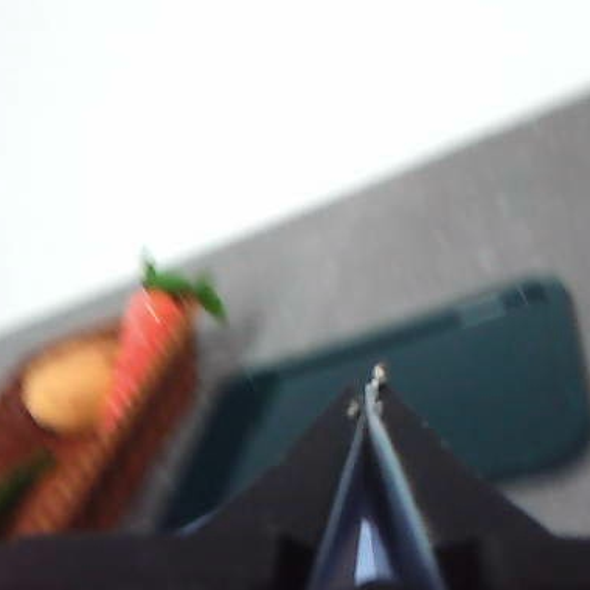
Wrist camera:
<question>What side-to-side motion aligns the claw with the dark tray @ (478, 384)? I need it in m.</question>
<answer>0.065 m to the right.</answer>
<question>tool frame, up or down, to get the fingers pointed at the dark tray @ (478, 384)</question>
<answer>It's down.</answer>
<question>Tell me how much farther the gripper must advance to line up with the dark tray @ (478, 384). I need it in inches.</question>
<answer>About 9.7 in along the axis.</answer>
